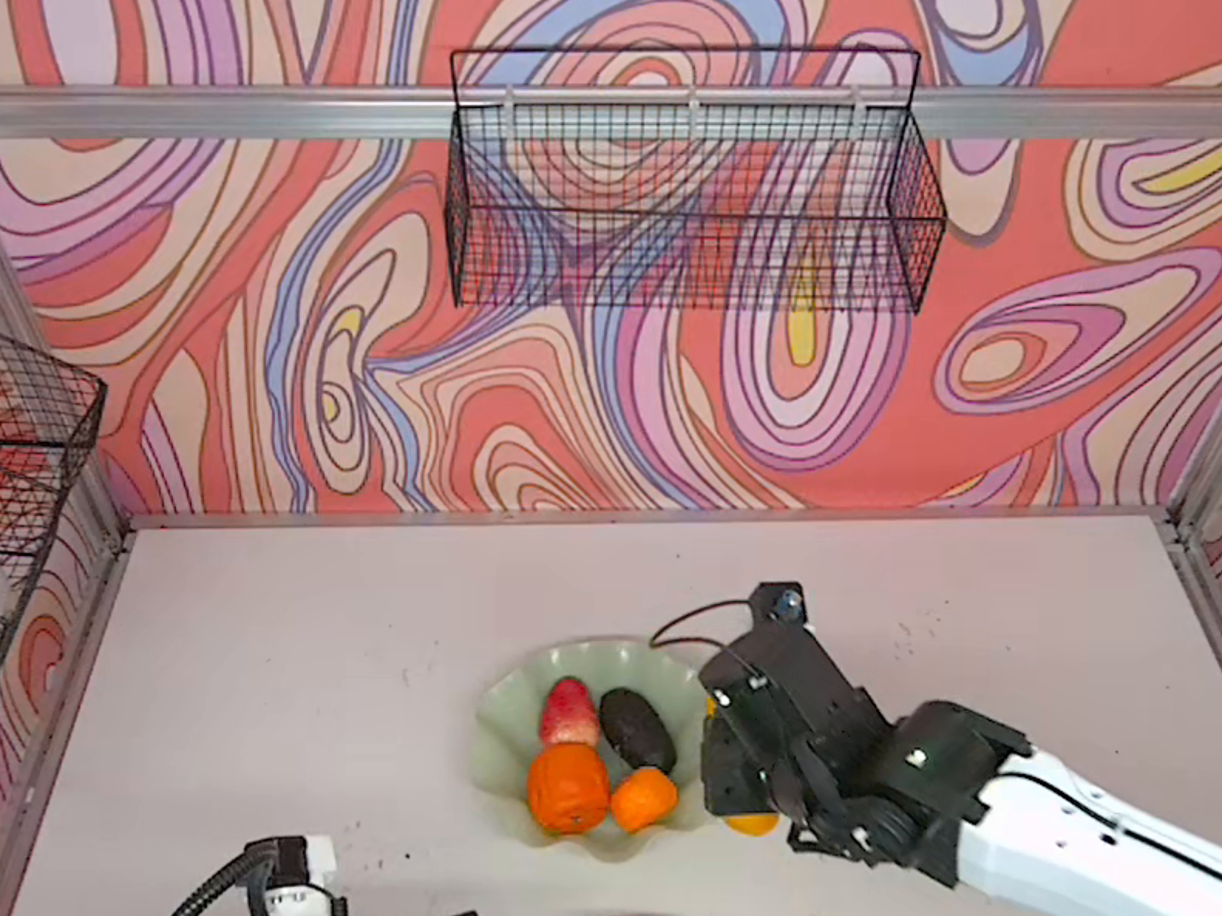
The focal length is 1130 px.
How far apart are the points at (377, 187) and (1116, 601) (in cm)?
83.4
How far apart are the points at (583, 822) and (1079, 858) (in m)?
0.511
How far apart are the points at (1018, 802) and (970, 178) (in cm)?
69.3
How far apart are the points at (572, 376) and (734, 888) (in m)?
0.534
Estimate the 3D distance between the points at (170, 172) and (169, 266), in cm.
9.2
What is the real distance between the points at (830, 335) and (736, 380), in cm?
10.3
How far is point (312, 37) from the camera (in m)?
0.906
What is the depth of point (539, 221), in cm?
102.7
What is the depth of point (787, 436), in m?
1.207
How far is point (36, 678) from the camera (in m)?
1.121
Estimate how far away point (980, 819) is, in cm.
53.0
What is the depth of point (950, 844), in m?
0.545
